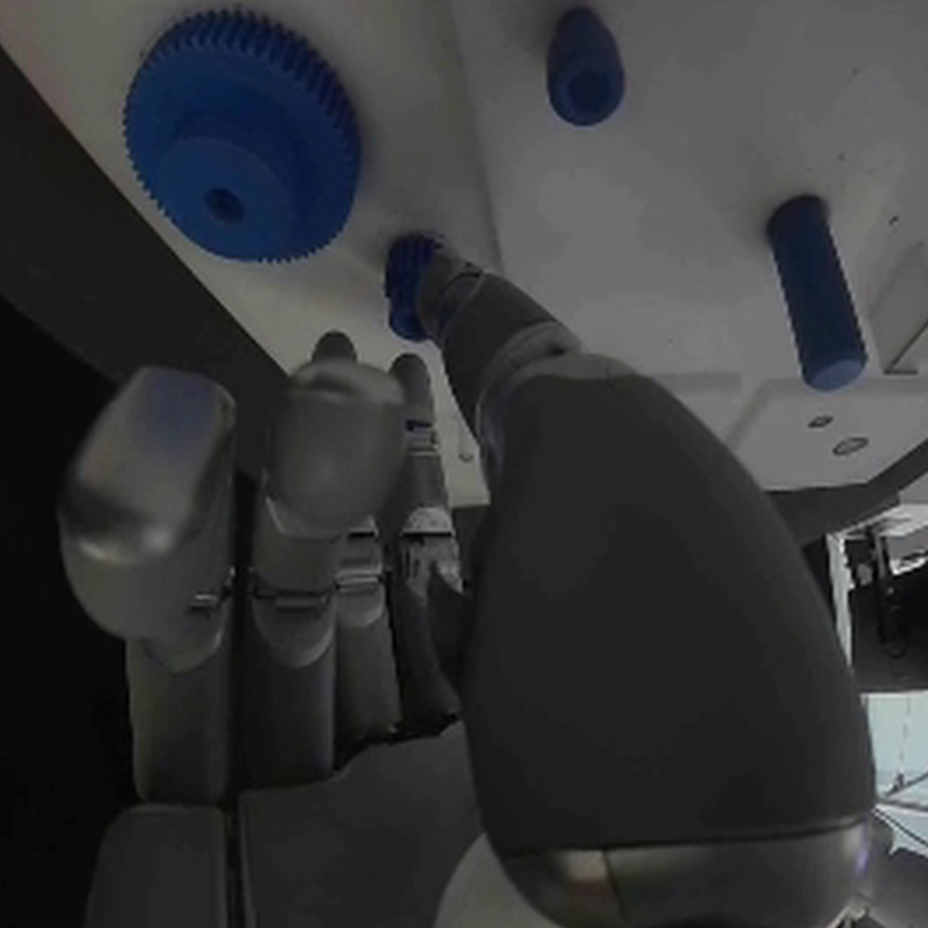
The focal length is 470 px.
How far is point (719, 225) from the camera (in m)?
0.11
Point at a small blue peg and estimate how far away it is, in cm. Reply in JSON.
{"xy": [407, 271], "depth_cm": 13.2}
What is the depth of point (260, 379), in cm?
22.1
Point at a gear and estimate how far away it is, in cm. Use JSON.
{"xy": [239, 134], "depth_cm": 8.4}
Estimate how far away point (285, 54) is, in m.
0.08
